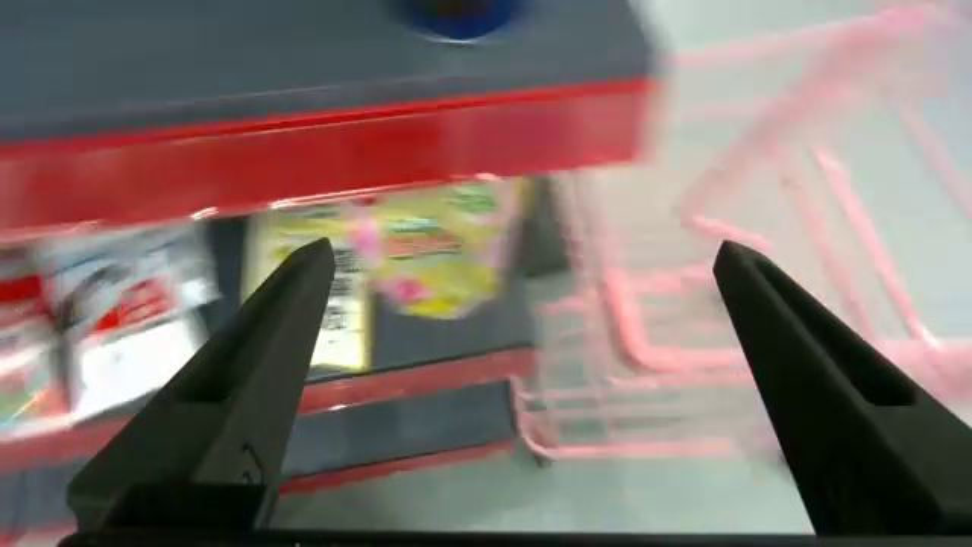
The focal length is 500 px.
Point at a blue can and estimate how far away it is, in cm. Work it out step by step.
Pixel: (460, 28)
Edges: (409, 20), (511, 20)
Apparent span = 511 - 409 = 102 px
True span ≈ 4.4 cm
Distance = focal length × true span / apparent span = 500 × 4.4 / 102 = 21.6 cm
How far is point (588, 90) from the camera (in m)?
0.214
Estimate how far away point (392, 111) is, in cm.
20.4
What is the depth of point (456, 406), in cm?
96.1
